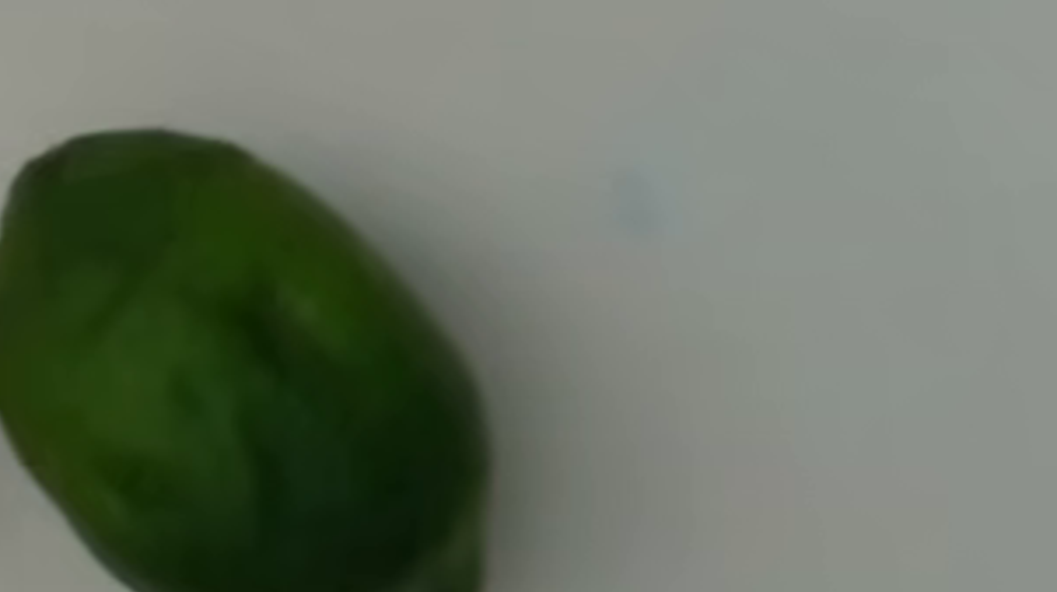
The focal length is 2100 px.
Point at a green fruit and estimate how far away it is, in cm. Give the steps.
Position in the image: (239, 408)
Edges: (79, 528), (389, 272)
Apparent span = sqrt((389 - 79)^2 + (528 - 272)^2) = 402 px
Physical span: about 5.6 cm
Distance from the camera = focal length * physical span / apparent span = 2100 * 5.6 / 402 = 29.3 cm
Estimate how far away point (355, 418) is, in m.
0.290
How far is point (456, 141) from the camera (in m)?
0.355
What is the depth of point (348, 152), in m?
0.353
